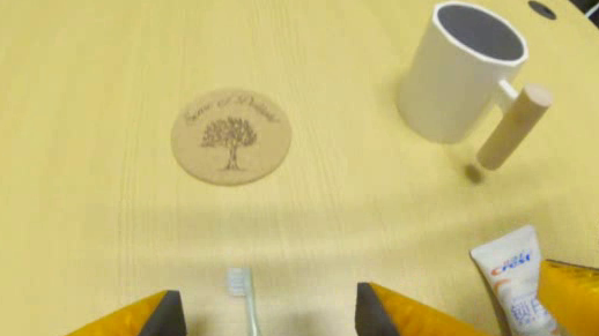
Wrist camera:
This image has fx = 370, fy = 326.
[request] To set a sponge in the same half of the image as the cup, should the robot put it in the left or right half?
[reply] Right
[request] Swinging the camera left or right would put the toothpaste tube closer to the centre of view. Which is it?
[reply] Right
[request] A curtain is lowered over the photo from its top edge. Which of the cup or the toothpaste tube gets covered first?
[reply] The cup
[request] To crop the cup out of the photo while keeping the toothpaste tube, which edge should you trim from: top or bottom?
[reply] Top
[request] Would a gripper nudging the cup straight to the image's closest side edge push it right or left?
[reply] Right
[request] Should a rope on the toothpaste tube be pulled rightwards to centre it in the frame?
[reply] No
